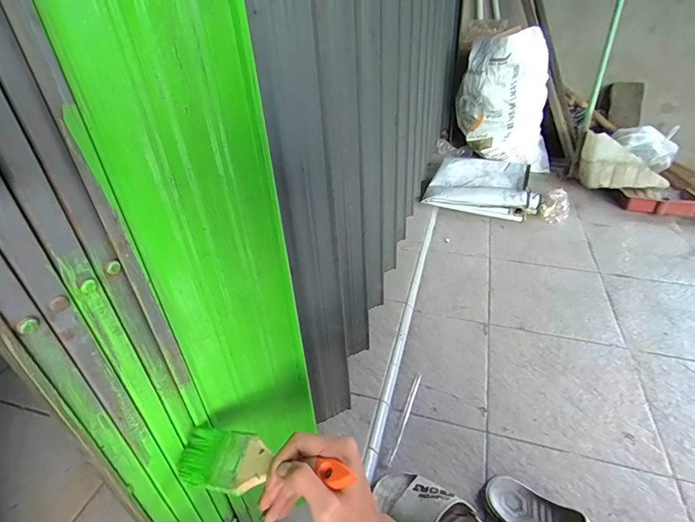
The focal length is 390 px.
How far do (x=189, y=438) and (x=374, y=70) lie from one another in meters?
0.58

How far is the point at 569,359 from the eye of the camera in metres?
0.85

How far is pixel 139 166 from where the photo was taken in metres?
0.27

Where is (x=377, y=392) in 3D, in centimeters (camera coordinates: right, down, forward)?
(5.9, 25.9, 77.5)

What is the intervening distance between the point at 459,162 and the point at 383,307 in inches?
29.58

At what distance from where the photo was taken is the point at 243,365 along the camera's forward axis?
40.2 cm

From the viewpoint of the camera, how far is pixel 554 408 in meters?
0.75

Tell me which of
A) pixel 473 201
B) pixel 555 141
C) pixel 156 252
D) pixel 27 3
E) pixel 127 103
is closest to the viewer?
pixel 27 3

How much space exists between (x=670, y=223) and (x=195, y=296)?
1.55 metres

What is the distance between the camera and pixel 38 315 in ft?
0.78

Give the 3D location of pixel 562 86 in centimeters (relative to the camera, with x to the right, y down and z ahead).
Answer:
(85.3, -69.1, 156.2)

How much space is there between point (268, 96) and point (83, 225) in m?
0.21

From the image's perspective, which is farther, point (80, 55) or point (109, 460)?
point (109, 460)

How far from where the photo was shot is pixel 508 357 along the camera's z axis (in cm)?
85.7

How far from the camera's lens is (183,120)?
0.875 ft

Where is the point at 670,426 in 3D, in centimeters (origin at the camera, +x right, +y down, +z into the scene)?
(58.6, 30.1, 71.7)

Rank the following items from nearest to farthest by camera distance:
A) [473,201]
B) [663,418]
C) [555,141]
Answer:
[663,418], [473,201], [555,141]

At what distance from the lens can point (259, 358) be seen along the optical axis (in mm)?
406

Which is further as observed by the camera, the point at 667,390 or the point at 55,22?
the point at 667,390

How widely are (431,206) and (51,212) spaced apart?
1.25 m

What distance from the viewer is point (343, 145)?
1.848 ft

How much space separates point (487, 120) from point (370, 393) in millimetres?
1195

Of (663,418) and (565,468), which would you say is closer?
(565,468)
